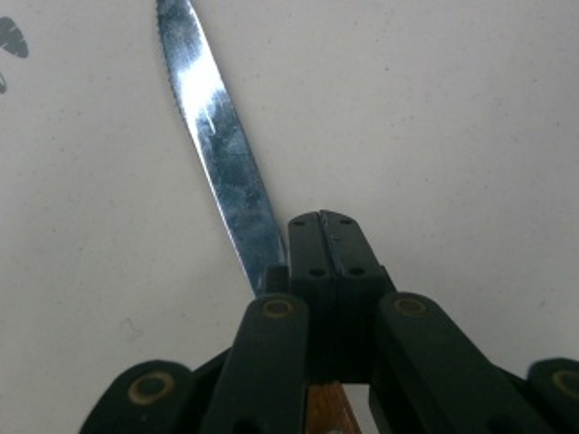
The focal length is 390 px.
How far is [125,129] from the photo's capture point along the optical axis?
0.119 meters

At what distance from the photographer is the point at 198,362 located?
11.5cm

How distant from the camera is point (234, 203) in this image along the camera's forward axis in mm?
118

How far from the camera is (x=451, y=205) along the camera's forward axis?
12.2 cm

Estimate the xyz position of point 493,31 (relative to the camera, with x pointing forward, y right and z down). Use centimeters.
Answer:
(12.6, 6.6, -6.0)

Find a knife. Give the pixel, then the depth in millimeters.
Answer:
(216,147), 119 millimeters

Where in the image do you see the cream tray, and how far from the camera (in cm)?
(491, 136), 12.4 cm

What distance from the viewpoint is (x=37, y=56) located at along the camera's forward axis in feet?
0.391

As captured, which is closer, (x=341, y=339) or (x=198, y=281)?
(x=341, y=339)

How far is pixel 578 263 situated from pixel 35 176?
6.65 inches

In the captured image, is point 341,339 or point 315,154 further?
point 315,154

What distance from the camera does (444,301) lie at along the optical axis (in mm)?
120

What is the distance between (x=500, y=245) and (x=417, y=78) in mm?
58

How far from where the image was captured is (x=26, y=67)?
119 mm

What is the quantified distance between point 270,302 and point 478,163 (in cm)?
8.7

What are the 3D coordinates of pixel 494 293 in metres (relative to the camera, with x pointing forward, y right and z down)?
(0.121, 0.063, 0.024)

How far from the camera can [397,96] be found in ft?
0.404

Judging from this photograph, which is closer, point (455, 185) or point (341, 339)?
point (341, 339)

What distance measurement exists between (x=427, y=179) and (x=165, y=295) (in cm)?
8.7
